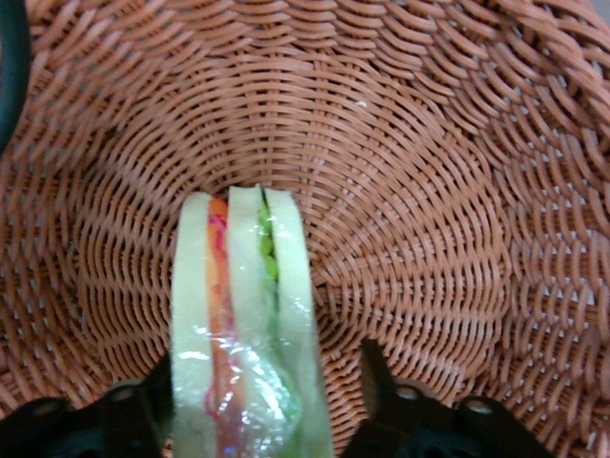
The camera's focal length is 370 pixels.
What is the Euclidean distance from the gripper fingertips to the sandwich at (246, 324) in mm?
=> 44
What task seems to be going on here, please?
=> The gripper seems to be placing a wrapped sandwich into a basket or picking it up from there.
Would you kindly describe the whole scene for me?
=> The camera looks down into a brown woven wicker basket. A layered sandwich in clear wrapping, with white bread and orange, red and green fillings, is between two black gripper fingers. A dark curved piece is partly visible at the upper left edge.
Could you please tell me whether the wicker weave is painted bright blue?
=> No, it's a light brown.
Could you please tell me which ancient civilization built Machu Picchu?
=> The Inca
